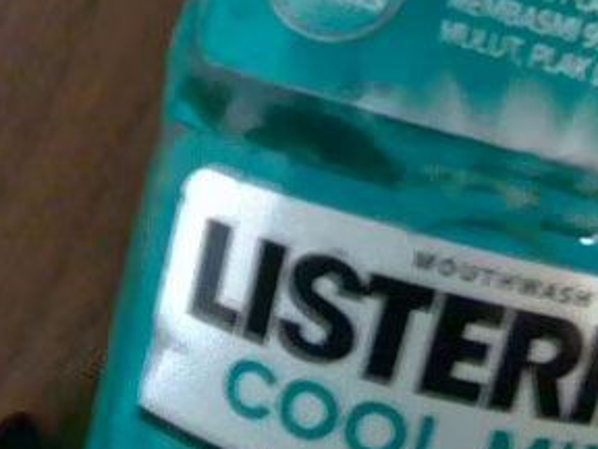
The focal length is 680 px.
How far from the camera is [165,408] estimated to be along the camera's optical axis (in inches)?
2.75

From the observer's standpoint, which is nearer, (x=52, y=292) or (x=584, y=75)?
(x=584, y=75)

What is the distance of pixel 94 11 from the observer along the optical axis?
0.296ft

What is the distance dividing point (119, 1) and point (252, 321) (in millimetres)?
49

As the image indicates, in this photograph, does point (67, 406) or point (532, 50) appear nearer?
point (532, 50)

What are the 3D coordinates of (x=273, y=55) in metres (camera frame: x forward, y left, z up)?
(0.061, 0.002, 0.015)

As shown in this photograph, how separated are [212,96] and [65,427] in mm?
59

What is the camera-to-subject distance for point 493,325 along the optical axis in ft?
0.20

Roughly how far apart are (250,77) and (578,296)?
0.118 feet

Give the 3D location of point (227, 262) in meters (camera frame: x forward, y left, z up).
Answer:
(0.065, 0.007, -0.004)

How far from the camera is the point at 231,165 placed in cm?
6.3

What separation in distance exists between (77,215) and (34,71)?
2.0 cm

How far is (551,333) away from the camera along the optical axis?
0.06 m

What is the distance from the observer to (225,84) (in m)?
0.06

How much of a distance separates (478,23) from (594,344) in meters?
0.03

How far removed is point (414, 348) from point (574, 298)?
1.5cm

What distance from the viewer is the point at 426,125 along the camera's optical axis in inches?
2.27

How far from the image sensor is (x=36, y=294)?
0.10 m

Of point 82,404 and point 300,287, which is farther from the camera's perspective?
point 82,404

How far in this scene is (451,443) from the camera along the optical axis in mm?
62

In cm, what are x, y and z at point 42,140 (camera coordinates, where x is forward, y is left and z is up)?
(9.4, 3.4, 1.1)
